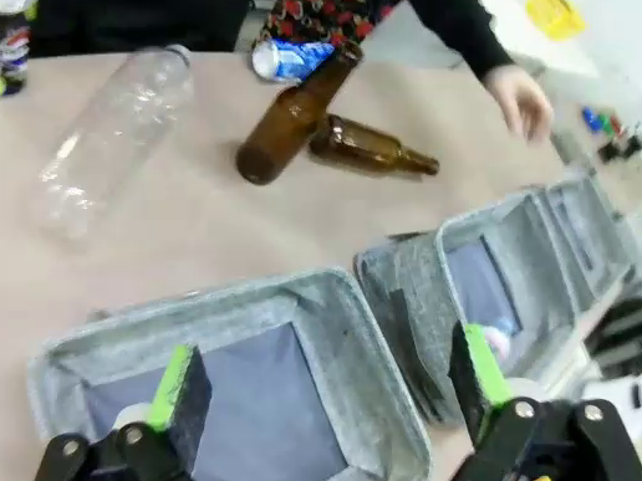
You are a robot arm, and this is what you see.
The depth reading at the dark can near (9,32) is 30.1 cm.
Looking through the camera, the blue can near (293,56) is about 54.1 cm away.
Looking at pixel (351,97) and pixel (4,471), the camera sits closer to pixel (4,471).
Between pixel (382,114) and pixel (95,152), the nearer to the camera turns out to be pixel (95,152).
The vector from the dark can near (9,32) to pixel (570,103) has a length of 214.9 cm.
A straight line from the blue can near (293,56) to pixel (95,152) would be 27.8 cm long.
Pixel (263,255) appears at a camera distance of 45.5 cm.
